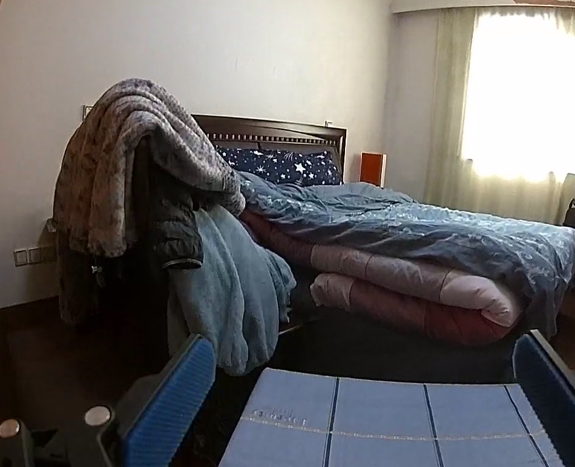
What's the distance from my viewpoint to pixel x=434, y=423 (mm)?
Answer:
The camera is 519 mm from pixel x=434, y=423.
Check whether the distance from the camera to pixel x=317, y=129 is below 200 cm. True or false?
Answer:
false
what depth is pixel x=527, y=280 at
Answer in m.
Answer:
It's roughly 0.652 m from the lens.
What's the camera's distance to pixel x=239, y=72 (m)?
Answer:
It's roughly 2.432 m from the lens.
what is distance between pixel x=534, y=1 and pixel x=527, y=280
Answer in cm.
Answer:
316.0 cm or so.
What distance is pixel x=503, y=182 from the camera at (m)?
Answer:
Estimated at 2.866 m.
